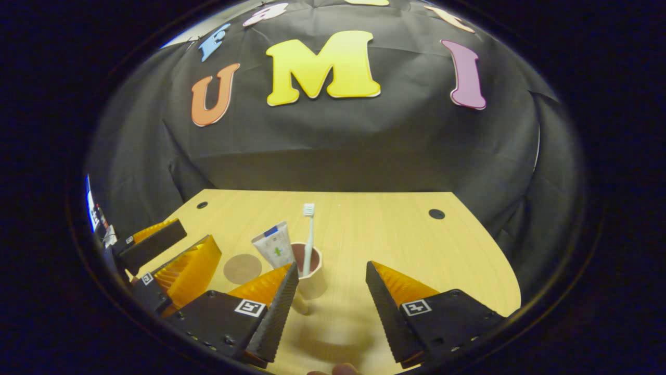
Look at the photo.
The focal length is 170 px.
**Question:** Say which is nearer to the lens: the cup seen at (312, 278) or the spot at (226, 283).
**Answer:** The cup seen at (312, 278) is closer to the camera.

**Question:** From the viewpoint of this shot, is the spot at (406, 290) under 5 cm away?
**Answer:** no

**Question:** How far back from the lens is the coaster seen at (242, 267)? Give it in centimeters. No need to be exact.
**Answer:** Roughly 28 cm.

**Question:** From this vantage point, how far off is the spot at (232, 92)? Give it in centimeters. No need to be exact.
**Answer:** It's roughly 42 cm from the lens.

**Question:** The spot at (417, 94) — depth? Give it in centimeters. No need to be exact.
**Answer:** Approximately 35 cm.

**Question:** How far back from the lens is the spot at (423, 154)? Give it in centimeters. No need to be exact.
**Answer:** Approximately 45 cm.

